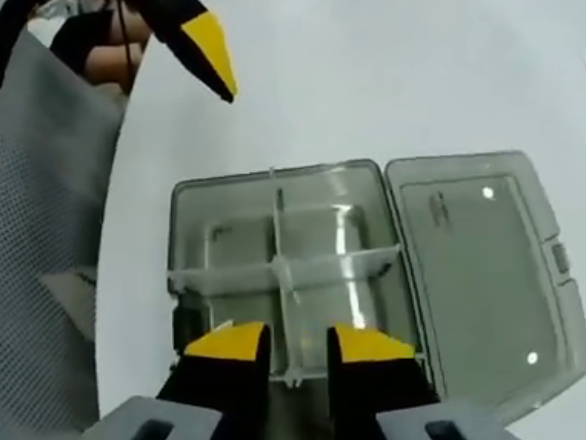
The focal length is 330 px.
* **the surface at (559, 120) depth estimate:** 23.5 cm
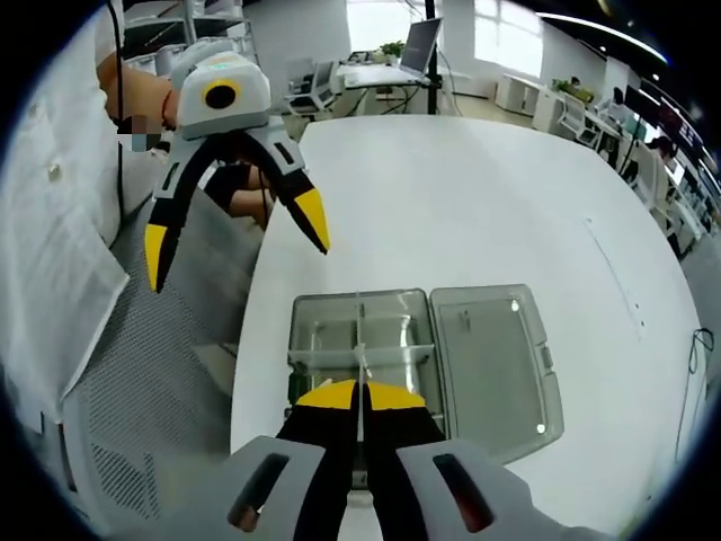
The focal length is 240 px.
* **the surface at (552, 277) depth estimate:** 24.5 cm
